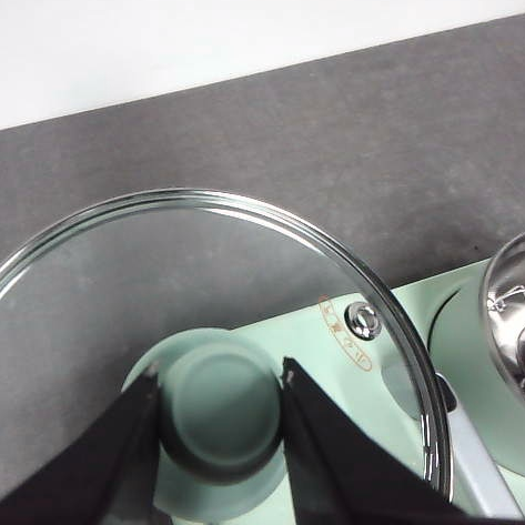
The lid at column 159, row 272 stays where it is. Does the smooth rounded green knob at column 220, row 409 need to move up or down in the image to get there?
up

Tell me: is the lid closer to or farther from the camera than the smooth rounded green knob?
farther

Is the smooth rounded green knob narrow enough for fingers limited to a 40 millimetres opening? (Y/N)
Y

